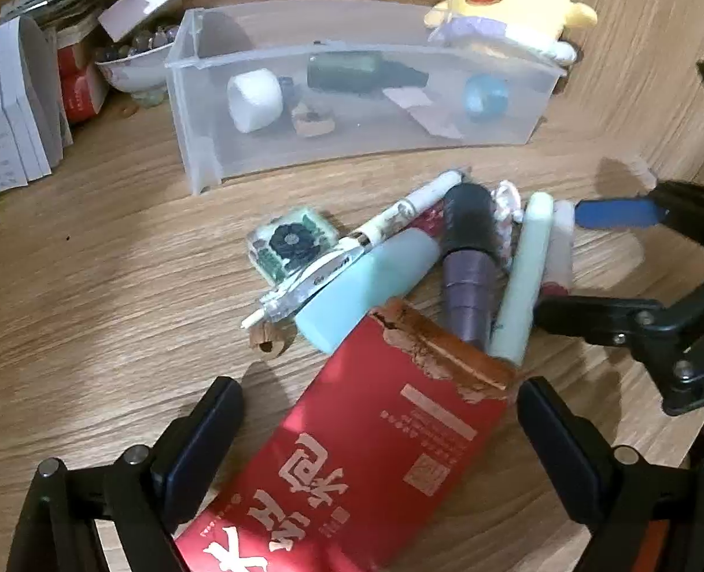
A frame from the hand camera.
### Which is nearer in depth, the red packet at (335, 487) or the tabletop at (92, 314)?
That's the red packet.

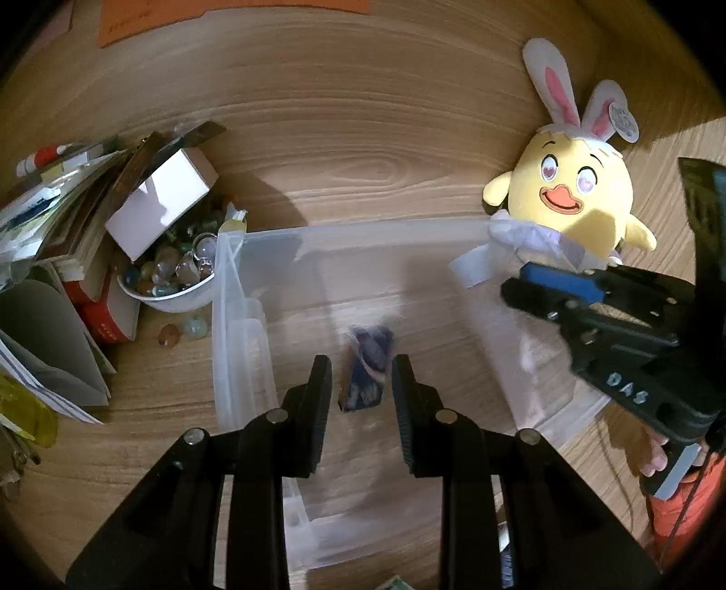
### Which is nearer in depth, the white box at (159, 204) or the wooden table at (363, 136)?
That's the white box.

